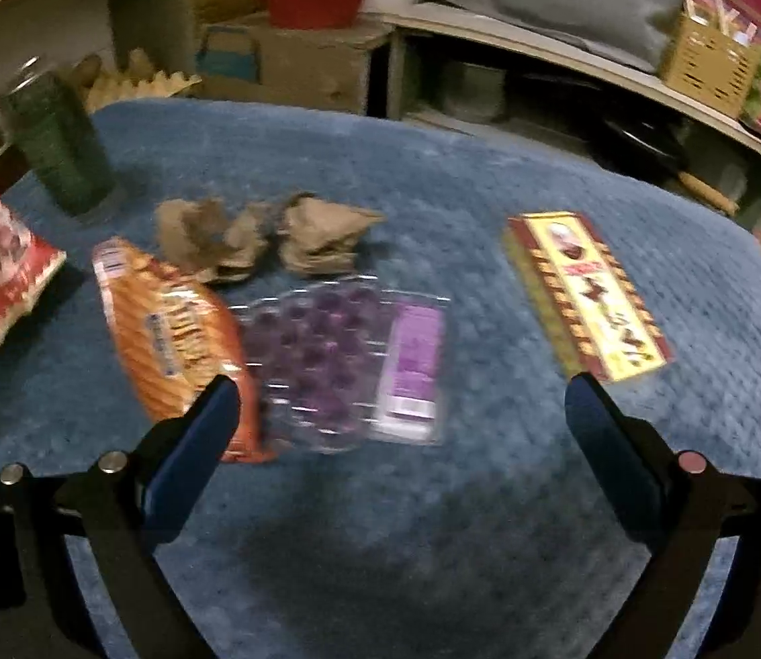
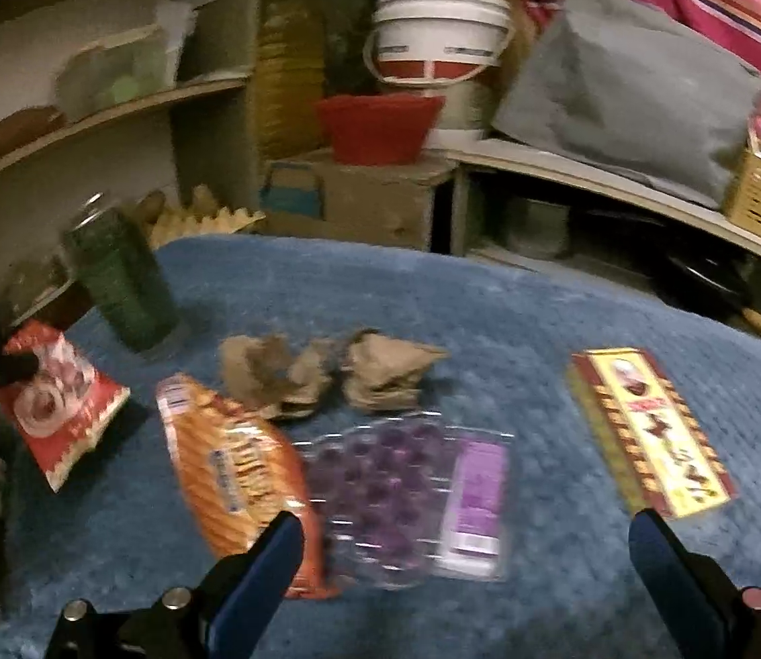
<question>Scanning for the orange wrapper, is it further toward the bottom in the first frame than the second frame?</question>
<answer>no</answer>
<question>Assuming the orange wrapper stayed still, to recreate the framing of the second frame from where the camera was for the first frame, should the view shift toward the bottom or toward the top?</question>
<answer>toward the top</answer>
